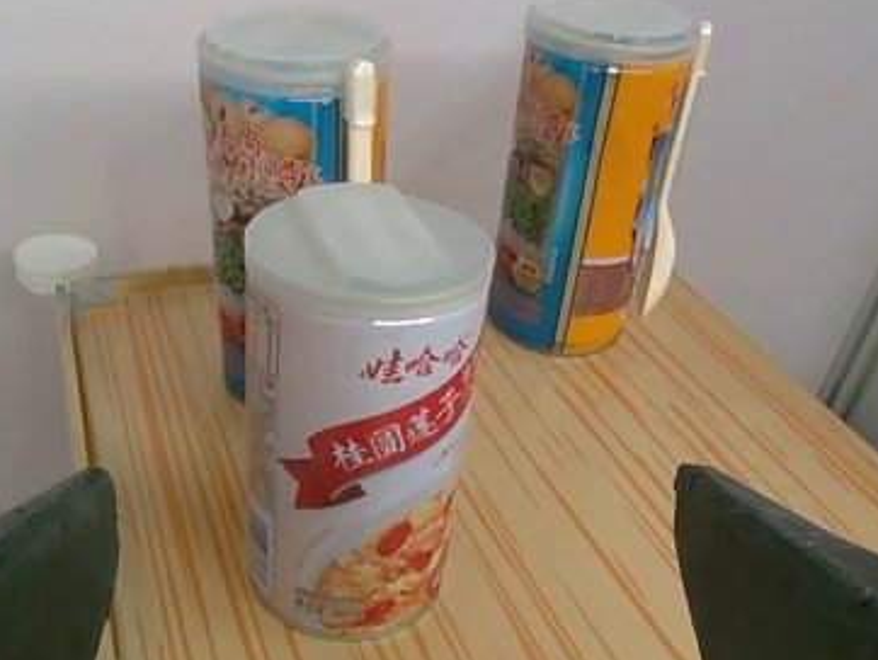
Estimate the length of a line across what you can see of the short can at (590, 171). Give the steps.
True size ~ 6.0 cm
Edge pixels: (510, 161), (656, 181)
Size in pixels = sqrt((656 - 510)**2 + (181 - 161)**2) = 147 px
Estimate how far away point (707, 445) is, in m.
0.38
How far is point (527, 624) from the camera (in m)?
0.30
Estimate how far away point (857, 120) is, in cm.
74.9
